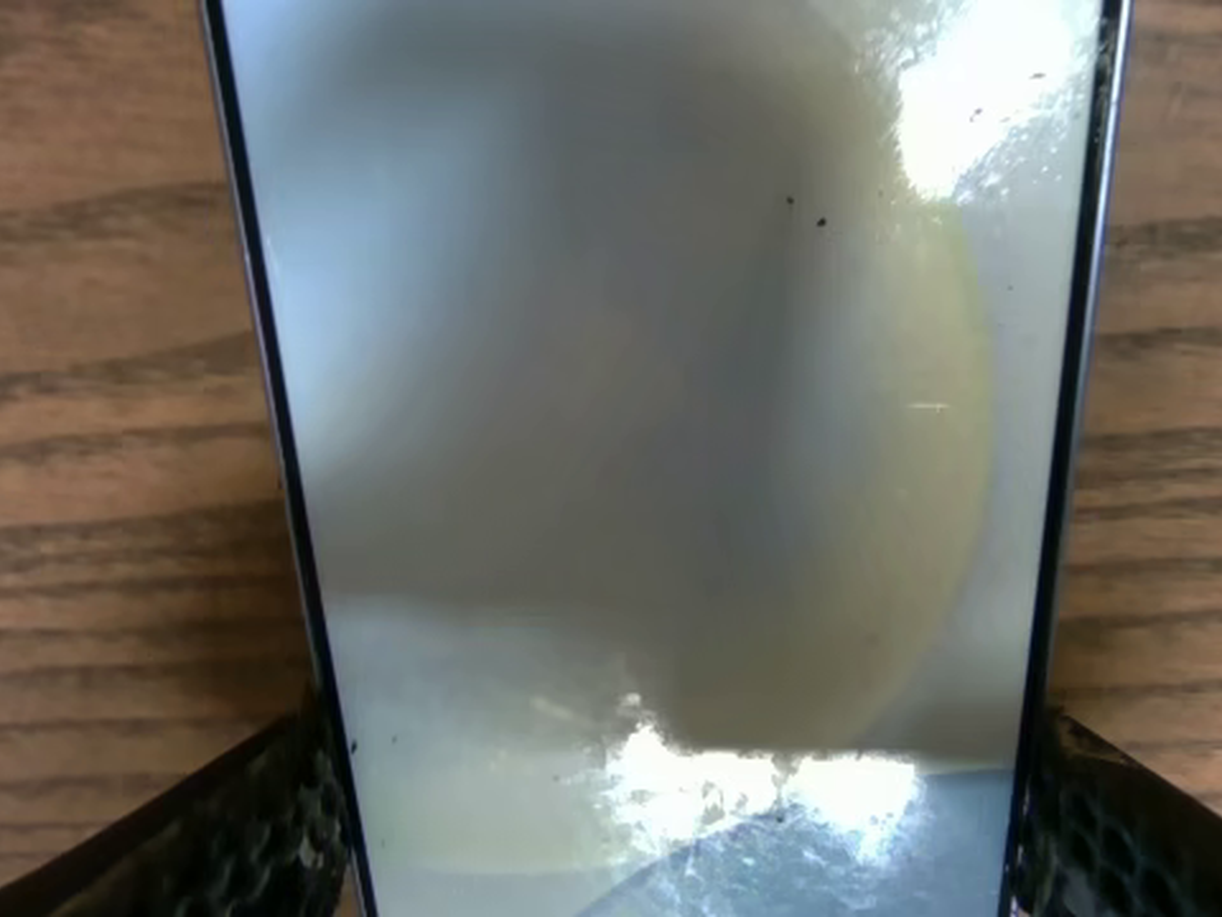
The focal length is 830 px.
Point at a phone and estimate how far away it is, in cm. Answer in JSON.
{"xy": [673, 240], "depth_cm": 7.4}
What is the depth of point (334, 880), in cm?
8.9
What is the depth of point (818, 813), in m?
0.092
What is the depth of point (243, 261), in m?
0.082
